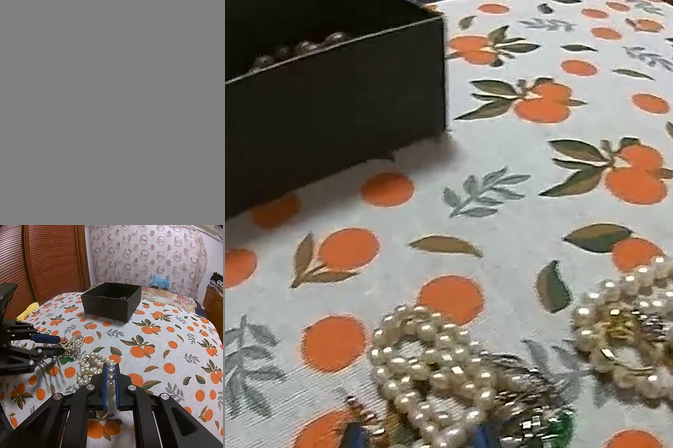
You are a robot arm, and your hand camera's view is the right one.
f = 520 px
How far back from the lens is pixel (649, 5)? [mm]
386
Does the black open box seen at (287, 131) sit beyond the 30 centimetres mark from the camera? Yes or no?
no
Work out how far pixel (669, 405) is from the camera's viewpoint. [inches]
5.4
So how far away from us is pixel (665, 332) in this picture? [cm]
14.5
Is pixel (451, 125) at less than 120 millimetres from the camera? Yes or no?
no
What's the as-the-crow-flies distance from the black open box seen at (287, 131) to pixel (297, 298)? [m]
0.065
